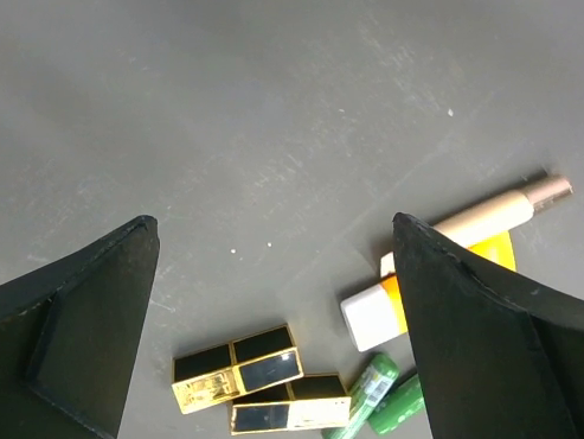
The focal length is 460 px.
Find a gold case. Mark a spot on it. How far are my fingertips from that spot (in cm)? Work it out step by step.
Where the fingertips would meet: pixel (273, 226), depth ≈ 14.9 cm
Gold case: pixel (249, 364), depth ≈ 26.6 cm
Forward = object depth − fingertip depth = 26.6 − 14.9 = 11.7 cm
Right of the fingertips ≈ -1.3 cm
Down from the fingertips ≈ 9.5 cm
Straight-line distance = √(forward² + right² + down²) = √(11.7² + (-1.3)² + 9.5²) = 15.1 cm
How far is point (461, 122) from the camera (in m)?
0.271
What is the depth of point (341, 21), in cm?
24.1
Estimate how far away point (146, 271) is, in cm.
13.7
